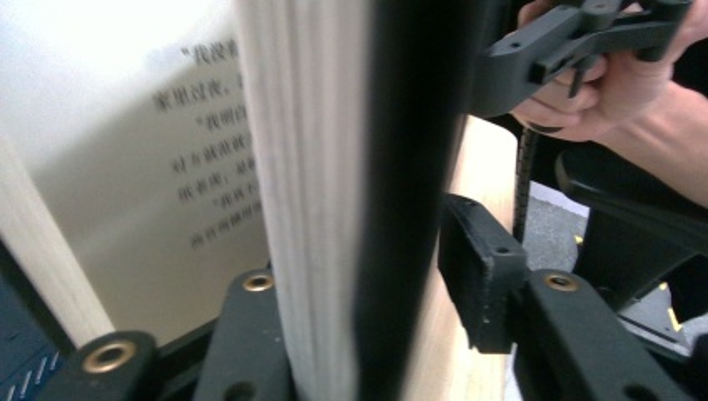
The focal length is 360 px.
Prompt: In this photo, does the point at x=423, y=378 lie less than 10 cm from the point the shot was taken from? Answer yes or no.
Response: No.

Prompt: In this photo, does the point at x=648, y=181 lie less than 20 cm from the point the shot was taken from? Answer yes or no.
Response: No.

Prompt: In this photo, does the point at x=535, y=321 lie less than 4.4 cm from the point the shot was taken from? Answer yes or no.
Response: No.

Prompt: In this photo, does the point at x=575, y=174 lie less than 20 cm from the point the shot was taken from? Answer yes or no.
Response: No.

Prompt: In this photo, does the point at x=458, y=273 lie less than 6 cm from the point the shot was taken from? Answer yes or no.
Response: No.

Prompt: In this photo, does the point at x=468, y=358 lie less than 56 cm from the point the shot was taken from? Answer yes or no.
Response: Yes.

